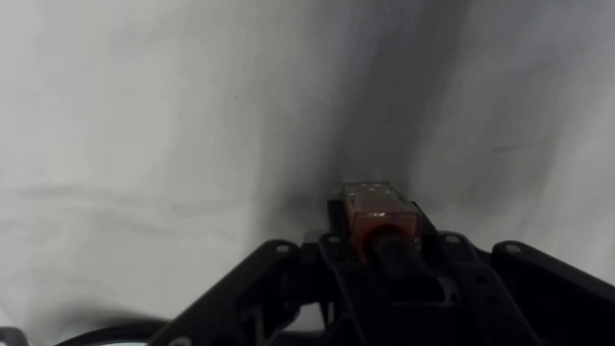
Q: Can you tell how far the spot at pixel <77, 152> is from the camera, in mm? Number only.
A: 174
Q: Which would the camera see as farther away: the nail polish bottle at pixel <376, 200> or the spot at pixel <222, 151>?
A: spot at pixel <222, 151>
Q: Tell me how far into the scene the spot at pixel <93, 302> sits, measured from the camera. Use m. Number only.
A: 0.192
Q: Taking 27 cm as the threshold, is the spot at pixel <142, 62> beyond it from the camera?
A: no
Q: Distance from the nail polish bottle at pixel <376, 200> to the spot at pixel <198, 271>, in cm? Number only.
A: 10.4
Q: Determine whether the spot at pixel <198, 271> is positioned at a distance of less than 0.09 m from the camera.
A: no
